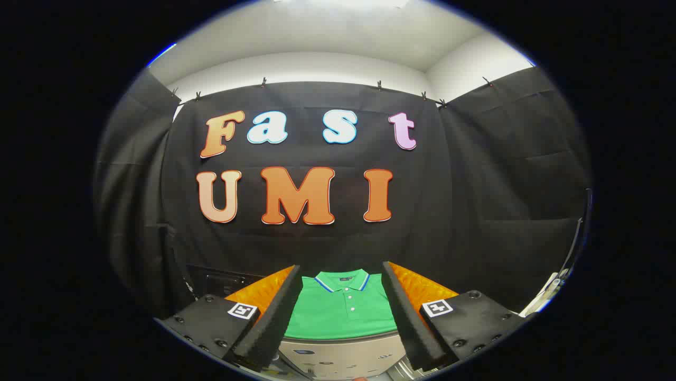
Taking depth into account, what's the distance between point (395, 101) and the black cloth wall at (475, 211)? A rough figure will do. ~108 cm.
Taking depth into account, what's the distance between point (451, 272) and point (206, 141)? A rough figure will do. ~201 cm.
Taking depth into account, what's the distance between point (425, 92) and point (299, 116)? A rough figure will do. ~124 cm.
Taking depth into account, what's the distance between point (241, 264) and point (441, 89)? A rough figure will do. ~250 cm.
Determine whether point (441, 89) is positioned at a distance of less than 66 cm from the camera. No.
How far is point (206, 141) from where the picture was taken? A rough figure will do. ~76 cm.
